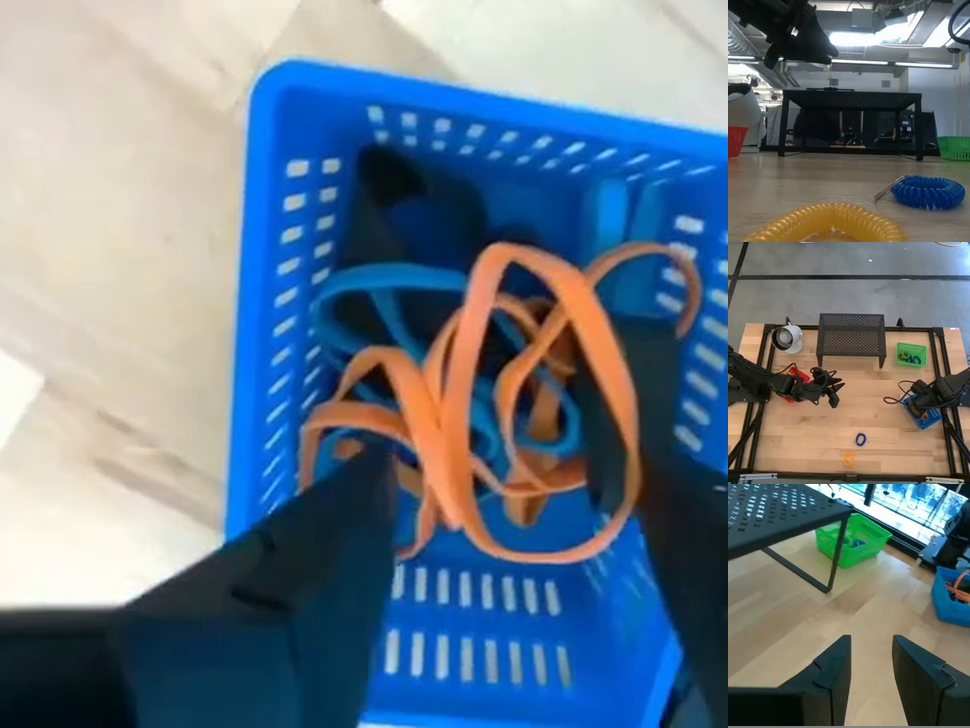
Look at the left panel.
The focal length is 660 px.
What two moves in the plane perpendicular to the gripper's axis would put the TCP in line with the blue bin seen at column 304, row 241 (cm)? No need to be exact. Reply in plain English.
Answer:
You'd go 5 cm to the left and 3 cm up.
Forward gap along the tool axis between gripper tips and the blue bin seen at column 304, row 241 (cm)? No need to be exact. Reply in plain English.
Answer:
About 5 cm, forward only.
